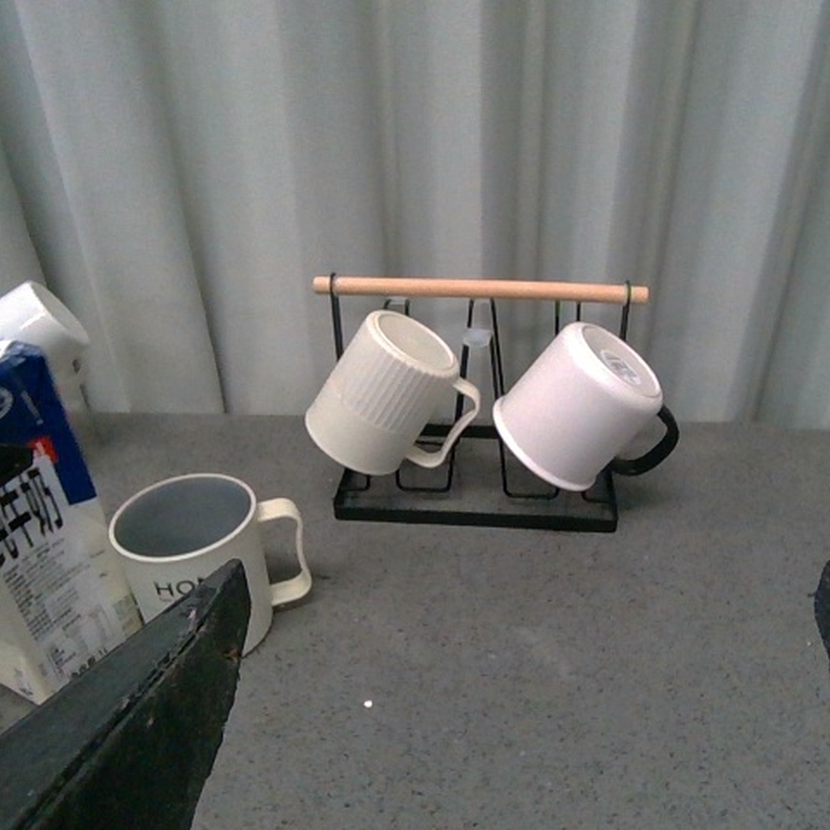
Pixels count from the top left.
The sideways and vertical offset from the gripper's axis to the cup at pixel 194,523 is 183 mm left and 210 mm down.
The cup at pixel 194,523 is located 393 mm from the end effector's fingertips.
